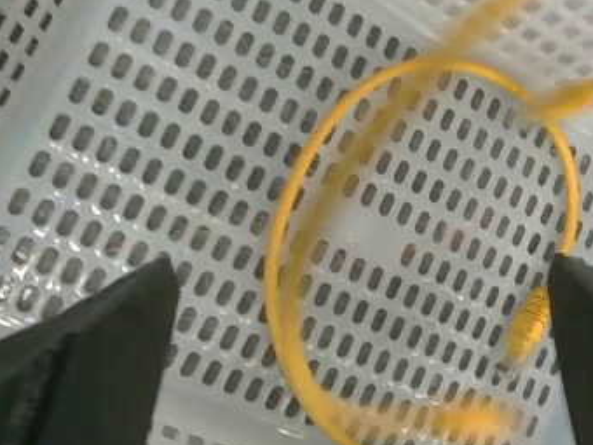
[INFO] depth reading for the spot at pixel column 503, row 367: 0.32 metres
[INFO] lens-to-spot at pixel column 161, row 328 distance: 0.14 metres
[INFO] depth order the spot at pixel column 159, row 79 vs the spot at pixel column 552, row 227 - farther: the spot at pixel column 552, row 227
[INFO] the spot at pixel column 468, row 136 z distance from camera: 0.31 metres
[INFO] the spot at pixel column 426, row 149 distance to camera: 0.30 metres
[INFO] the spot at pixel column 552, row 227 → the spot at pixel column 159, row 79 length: 0.19 metres
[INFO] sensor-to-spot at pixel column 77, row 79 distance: 0.27 metres
